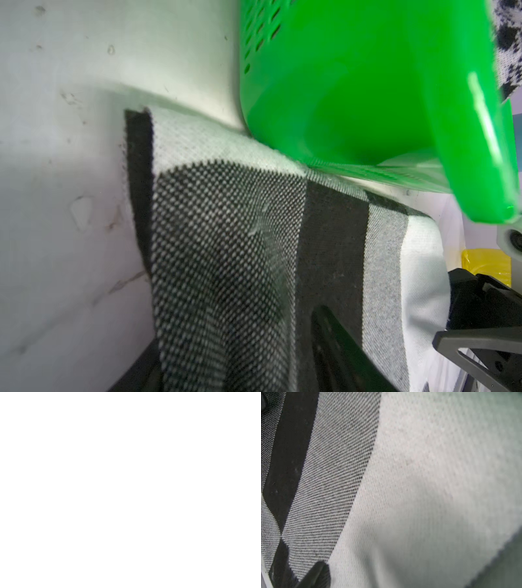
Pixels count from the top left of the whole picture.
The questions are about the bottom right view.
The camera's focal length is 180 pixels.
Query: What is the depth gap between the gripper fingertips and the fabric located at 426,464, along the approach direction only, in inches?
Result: 0.4
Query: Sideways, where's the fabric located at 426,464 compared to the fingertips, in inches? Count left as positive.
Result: -0.9
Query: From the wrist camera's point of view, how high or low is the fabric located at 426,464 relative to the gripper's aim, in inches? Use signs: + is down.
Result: -2.1
